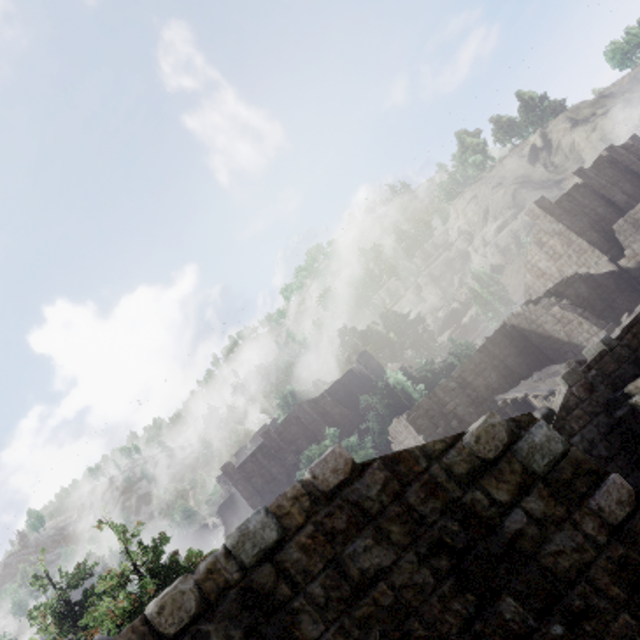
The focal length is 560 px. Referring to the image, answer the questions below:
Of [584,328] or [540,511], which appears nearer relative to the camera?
[540,511]

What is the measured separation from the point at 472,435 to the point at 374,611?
7.94 feet

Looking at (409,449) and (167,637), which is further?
(409,449)

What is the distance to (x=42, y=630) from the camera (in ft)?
63.3

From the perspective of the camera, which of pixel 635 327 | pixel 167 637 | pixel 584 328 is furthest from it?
pixel 584 328

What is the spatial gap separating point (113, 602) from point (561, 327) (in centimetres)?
3060

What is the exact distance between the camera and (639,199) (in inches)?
1851

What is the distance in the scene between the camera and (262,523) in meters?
6.82

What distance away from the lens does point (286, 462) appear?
55.2 meters

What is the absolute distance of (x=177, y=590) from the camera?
6382 millimetres

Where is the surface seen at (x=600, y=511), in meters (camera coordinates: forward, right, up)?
(7.50, 3.22, -2.24)

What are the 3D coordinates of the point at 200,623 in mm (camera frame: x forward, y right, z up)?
(6343, -1381, -3376)

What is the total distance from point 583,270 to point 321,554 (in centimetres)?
4359

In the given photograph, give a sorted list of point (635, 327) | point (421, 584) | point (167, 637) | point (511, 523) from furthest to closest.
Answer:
point (635, 327), point (511, 523), point (421, 584), point (167, 637)

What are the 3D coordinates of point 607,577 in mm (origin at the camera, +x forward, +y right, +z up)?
(7242, 3160, -2902)

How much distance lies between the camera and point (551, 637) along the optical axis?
22.6 ft

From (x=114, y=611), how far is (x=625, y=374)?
1374 centimetres

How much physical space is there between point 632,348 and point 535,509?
10145 millimetres

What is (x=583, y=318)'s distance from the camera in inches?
1363

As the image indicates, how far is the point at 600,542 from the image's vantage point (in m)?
7.39

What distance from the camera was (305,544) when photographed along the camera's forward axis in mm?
6852

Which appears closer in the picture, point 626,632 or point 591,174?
point 626,632

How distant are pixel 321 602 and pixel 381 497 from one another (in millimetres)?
1382
